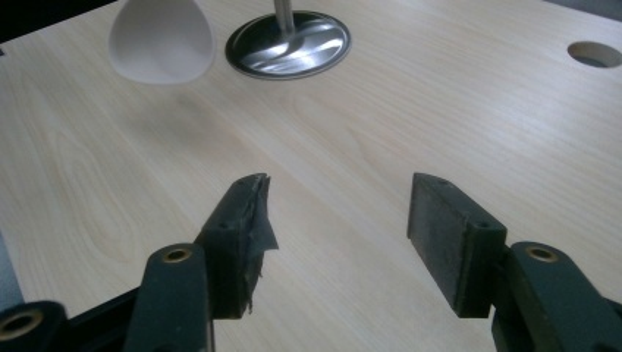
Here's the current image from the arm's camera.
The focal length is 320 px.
the surface at column 316, row 239 further from lens than the surface at column 524, row 122
Yes or no?
Answer: No
Tell me the distance from the viewpoint to the surface at column 317, row 122. Use a full sentence.
Answer: The surface at column 317, row 122 lies at roughly 11.5 inches from the camera.
Of the surface at column 35, row 145 and the surface at column 486, row 292, which has the smaller depth? Use a full sentence.
Answer: Comparing how far the surface at column 35, row 145 and the surface at column 486, row 292 are from the camera, the nearer is the surface at column 486, row 292.
In this picture, how far from the camera is the surface at column 608, row 228? Use a full sentence.
Answer: The image puts the surface at column 608, row 228 at a depth of 8.5 inches.
Tell me the distance between the camera and the surface at column 468, row 137. Use a full sentence.
Answer: Relative to the camera, the surface at column 468, row 137 sits at a depth of 10.7 inches.
How far would I have to move to get from the surface at column 608, row 228 to the surface at column 468, row 137 in a straight line? Use a full sentence.
Answer: In the real scene, the surface at column 608, row 228 and the surface at column 468, row 137 are separated by 4.4 inches, point to point.
